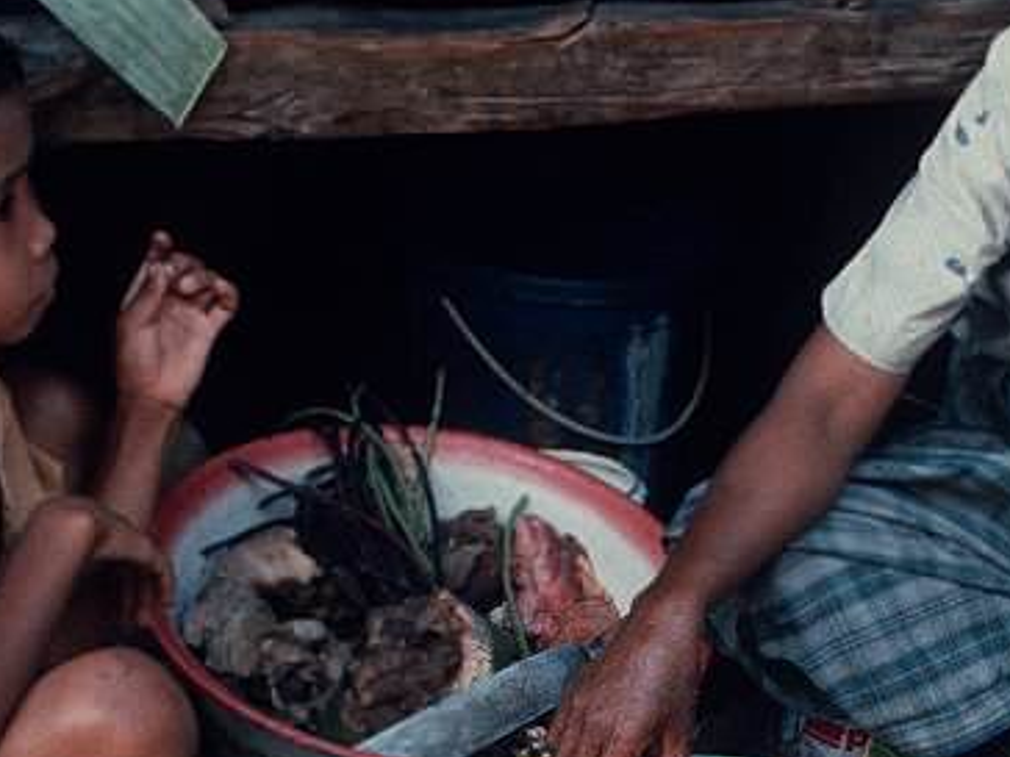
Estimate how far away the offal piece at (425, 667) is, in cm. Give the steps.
Edge pixels: (336, 709), (500, 611)
Real span ≈ 25.7 cm
Span in the image = √((500 − 336)² + (709 − 611)²) = 191 px
Focal length ≈ 2280 px
Depth = focal length × real span ÷ span in the image = 2280 × 25.7 ÷ 191 = 306.8 cm
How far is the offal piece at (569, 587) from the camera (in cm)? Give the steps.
Edge pixels: (518, 514), (590, 645)
Real span ≈ 21.2 cm
Span in the image = √((590 − 518)² + (645 − 514)²) = 149 px
Depth = focal length × real span ÷ span in the image = 2280 × 21.2 ÷ 149 = 324.4 cm
